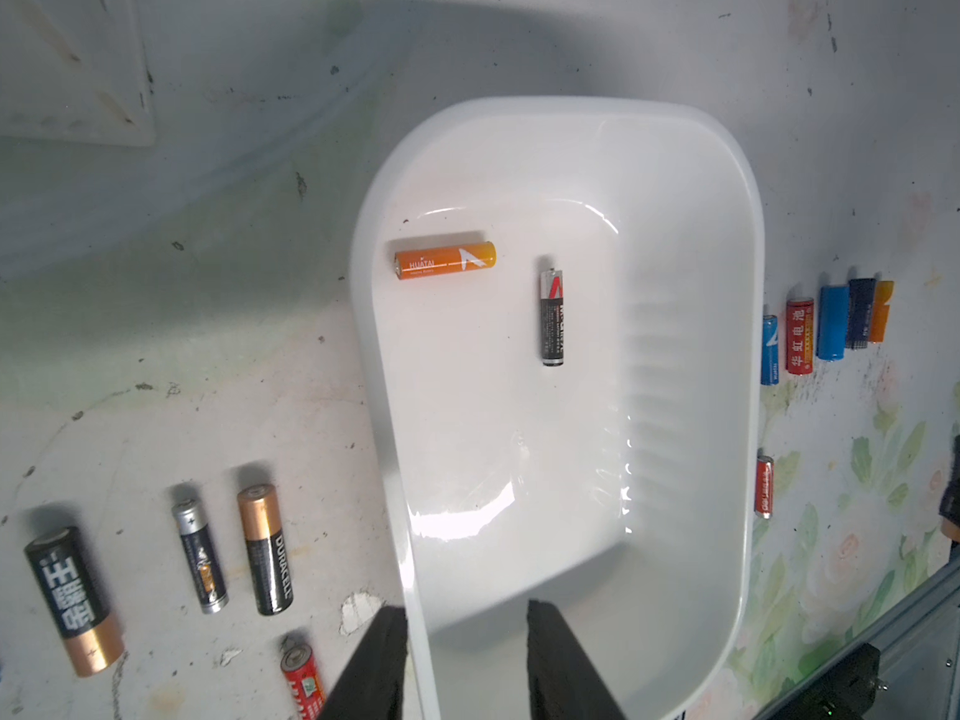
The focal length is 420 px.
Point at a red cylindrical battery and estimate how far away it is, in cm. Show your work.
Position in the image: (800, 309)
Edges: (799, 374), (800, 300)
Apparent size = √((800 − 799)² + (374 − 300)²) = 74 px
True size ≈ 4.8 cm
Distance from the camera = focal length × true size ÷ apparent size = 420 × 4.8 ÷ 74 = 27.2 cm
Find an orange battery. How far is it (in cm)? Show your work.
Position in the image: (444, 260)
Edges: (395, 266), (496, 254)
Apparent size = √((496 − 395)² + (266 − 254)²) = 102 px
True size ≈ 4.4 cm
Distance from the camera = focal length × true size ÷ apparent size = 420 × 4.4 ÷ 102 = 18.1 cm
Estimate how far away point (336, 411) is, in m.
0.176
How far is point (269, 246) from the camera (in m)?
0.156
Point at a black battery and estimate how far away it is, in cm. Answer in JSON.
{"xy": [551, 278], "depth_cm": 19.5}
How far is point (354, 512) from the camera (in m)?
0.186
